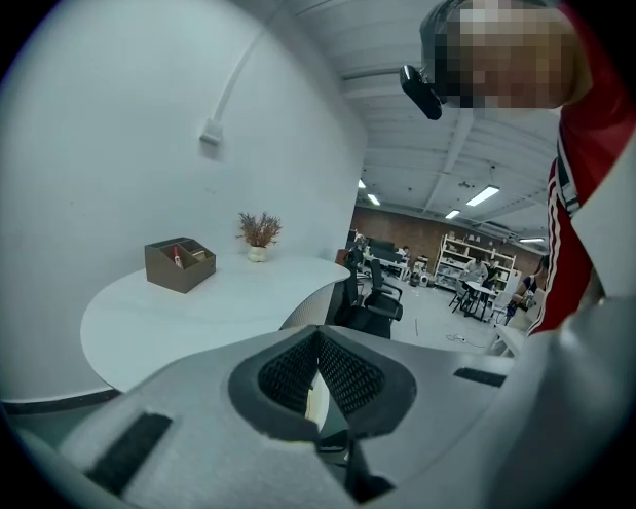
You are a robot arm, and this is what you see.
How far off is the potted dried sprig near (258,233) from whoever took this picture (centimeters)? 77.6 cm
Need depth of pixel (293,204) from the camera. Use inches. 45.1 in
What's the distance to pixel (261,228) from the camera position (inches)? 30.6 in
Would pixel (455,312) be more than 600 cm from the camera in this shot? nope
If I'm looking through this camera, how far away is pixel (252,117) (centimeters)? 63.7 cm
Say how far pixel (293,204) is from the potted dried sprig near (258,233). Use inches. 18.9 in
